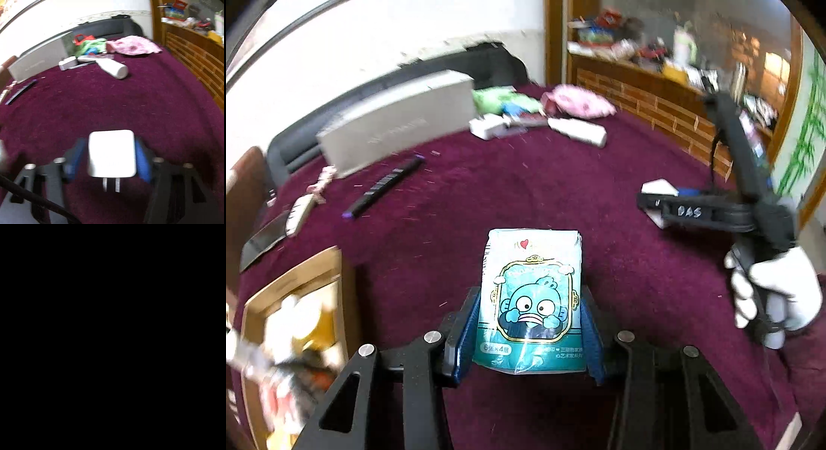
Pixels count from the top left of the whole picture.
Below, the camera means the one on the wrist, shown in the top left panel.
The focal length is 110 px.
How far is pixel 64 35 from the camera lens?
26.4 cm

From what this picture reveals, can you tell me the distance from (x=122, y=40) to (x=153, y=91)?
20.8 centimetres

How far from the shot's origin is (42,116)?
0.171m

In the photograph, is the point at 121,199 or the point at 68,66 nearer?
the point at 121,199

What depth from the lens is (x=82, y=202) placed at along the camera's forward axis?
0.081 metres

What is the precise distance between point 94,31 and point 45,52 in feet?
3.454

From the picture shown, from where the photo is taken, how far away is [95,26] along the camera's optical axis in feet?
3.159

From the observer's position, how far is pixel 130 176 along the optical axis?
0.080m

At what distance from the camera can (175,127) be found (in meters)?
0.122

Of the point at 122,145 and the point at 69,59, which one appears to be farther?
the point at 69,59

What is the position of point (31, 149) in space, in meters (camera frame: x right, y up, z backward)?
(-0.131, -0.062, -0.128)

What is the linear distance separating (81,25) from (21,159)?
4.855 ft

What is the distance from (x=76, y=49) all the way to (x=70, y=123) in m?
0.349

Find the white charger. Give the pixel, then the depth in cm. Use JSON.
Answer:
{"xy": [112, 153], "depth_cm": 9.3}

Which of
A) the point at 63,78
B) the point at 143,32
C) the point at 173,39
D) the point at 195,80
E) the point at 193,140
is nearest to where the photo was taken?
the point at 193,140

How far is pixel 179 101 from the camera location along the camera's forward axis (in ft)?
0.479

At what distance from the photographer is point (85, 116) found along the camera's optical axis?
15.7 cm

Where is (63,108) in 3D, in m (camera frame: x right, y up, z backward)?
(-0.086, 0.006, -0.175)
